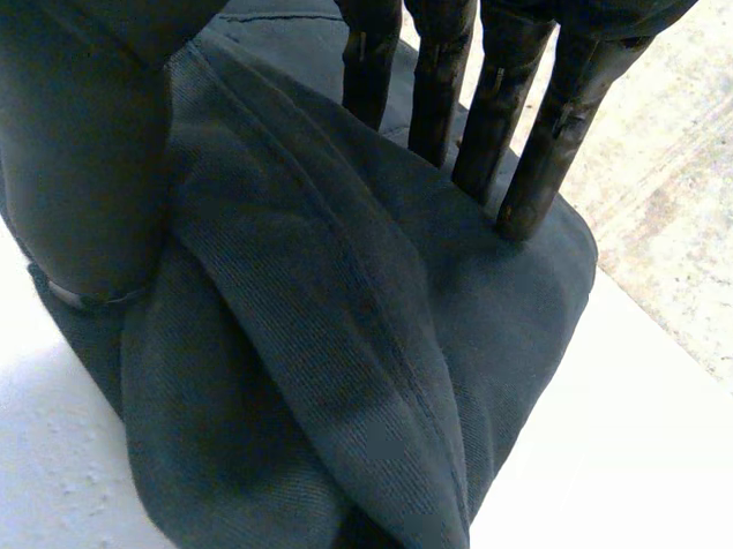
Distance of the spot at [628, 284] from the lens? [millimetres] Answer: approx. 603 mm
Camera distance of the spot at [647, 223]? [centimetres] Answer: approx. 59.0 cm
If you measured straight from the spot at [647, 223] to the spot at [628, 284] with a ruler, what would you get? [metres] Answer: approx. 0.083 m
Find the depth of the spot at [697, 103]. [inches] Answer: approx. 21.9 in
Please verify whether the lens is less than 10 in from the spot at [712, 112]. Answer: no
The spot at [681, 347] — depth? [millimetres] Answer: approx. 564 mm
